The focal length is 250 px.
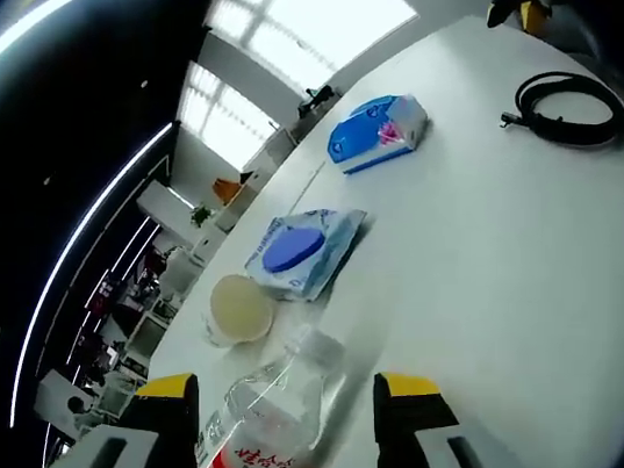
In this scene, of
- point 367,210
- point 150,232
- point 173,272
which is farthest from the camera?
point 150,232

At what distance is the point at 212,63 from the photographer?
259.0cm

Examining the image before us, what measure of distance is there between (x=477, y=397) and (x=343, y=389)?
0.087 metres

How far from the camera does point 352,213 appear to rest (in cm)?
24.6

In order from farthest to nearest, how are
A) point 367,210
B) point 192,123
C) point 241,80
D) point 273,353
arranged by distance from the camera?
point 192,123, point 241,80, point 367,210, point 273,353

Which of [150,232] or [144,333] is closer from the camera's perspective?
[144,333]

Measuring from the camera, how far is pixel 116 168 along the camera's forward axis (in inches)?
121.95

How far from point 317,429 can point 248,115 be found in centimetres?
378.2

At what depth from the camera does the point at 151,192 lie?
4508 millimetres

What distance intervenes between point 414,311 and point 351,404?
0.070m

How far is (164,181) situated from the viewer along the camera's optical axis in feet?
16.218

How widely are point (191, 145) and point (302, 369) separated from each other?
5.210 metres

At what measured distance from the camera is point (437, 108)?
30.7 centimetres

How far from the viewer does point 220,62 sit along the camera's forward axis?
8.352ft

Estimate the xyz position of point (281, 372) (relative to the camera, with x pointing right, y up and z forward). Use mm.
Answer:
(-16, -76, 119)

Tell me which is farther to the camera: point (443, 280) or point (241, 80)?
point (241, 80)

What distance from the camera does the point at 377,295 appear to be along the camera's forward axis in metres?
0.175

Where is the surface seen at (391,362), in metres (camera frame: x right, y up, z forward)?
(0.049, -0.075, 0.126)

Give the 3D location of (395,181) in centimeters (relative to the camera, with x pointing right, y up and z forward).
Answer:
(9.6, 6.1, 26.6)

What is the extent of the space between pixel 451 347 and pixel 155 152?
213.65 inches

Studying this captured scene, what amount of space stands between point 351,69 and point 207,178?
3.866 m

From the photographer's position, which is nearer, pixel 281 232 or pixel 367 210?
pixel 367 210

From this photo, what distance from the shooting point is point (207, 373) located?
294 mm
